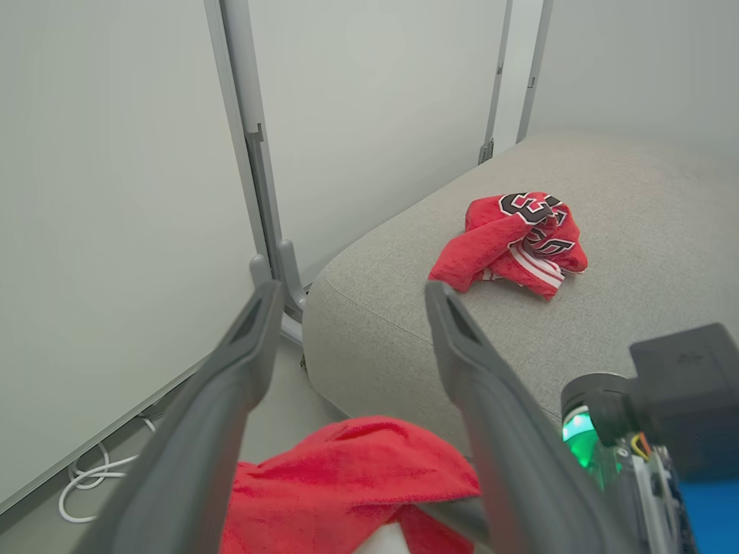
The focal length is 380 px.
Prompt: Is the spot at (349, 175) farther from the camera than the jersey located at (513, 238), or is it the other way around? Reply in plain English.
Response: Of the spot at (349, 175) and the jersey located at (513, 238), the one sitting further away is the spot at (349, 175).

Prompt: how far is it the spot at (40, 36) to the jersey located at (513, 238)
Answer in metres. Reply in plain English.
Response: As the crow flies, the spot at (40, 36) to the jersey located at (513, 238) is 0.596 m.

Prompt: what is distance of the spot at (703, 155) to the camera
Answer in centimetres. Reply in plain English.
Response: From where the picture was taken, the spot at (703, 155) is about 91.9 cm away.

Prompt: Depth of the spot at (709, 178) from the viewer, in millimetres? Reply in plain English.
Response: In camera coordinates, the spot at (709, 178) has a depth of 784 mm.

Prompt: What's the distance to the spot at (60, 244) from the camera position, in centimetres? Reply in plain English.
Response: The distance from the camera to the spot at (60, 244) is 50.1 cm.

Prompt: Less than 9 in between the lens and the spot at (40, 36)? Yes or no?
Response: no

